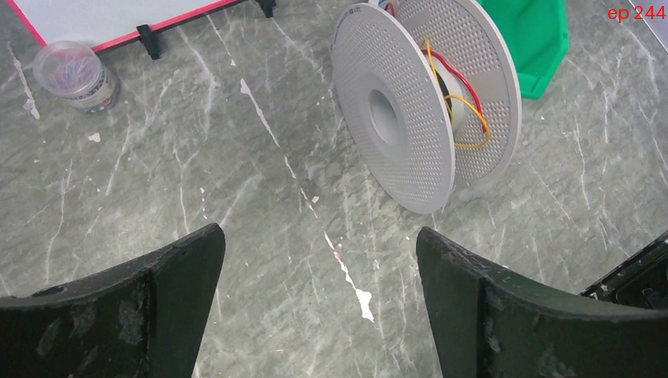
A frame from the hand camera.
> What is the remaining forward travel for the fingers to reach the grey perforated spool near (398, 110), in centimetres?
The grey perforated spool near (398, 110) is 15.4 cm ahead.
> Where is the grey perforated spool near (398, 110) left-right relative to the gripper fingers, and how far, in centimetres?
My estimate is 5.9 cm to the right.
